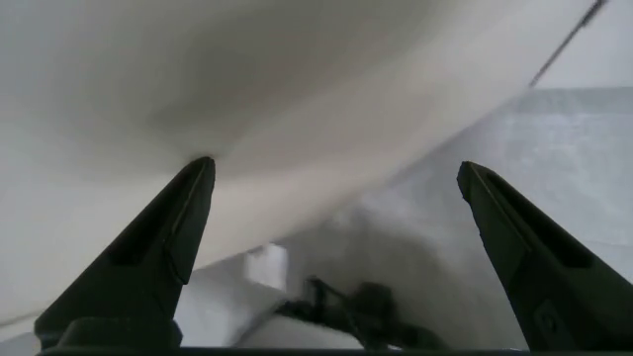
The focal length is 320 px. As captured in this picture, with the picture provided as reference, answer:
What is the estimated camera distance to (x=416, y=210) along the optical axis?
0.607 m

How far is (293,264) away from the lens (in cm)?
74.2

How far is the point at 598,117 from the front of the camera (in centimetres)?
47.8

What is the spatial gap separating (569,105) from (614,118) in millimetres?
58

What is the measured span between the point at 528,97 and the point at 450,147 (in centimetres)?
14.1

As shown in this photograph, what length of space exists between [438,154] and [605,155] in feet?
0.769

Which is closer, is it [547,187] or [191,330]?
[547,187]

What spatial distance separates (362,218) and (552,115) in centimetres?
36.5

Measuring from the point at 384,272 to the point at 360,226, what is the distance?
0.100m

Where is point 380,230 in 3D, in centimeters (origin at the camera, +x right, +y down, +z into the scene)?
(12.7, 10.6, 64.1)

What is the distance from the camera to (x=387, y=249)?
634mm

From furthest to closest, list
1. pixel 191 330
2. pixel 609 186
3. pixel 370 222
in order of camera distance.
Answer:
1. pixel 191 330
2. pixel 370 222
3. pixel 609 186

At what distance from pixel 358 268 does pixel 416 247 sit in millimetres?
129

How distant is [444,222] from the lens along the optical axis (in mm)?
583

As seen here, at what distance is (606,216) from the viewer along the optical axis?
0.472m

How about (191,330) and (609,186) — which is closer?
(609,186)

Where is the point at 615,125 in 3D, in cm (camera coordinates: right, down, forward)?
(43.7, -7.6, 46.8)

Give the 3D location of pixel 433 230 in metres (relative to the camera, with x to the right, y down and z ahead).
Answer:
(0.215, 0.098, 0.592)

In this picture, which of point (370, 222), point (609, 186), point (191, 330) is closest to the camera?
point (609, 186)

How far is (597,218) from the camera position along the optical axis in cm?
47.7

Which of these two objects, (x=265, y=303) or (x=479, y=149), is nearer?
(x=479, y=149)

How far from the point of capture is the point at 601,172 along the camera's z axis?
475mm

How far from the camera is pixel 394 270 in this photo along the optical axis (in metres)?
0.630
